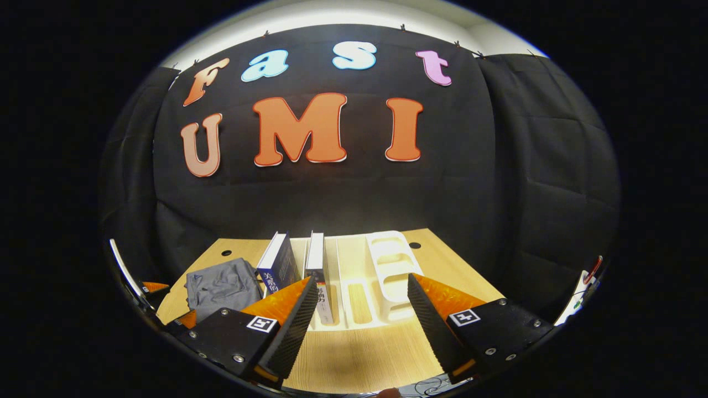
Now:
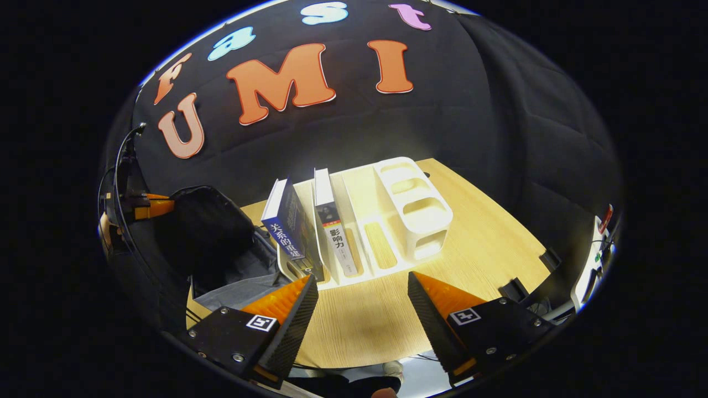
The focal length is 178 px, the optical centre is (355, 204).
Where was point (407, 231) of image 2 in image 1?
[384, 298]
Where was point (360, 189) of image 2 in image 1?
[349, 254]
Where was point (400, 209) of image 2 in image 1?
[381, 280]
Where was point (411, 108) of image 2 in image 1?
[414, 177]
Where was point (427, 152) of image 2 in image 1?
[422, 220]
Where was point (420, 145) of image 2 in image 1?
[416, 213]
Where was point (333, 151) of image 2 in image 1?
[333, 213]
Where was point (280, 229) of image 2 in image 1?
[271, 278]
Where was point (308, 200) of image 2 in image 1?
[301, 256]
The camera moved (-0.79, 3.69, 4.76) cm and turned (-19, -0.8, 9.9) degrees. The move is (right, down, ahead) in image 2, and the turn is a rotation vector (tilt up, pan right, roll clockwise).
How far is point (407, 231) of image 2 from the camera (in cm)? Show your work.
Same point in image 1: (384, 298)
Lens distortion: too large to triangulate
Estimated depth ≈ 30.6 cm
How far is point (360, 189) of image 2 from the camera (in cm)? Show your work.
Same point in image 1: (349, 254)
Lens distortion: too large to triangulate
Estimated depth ≈ 46.5 cm
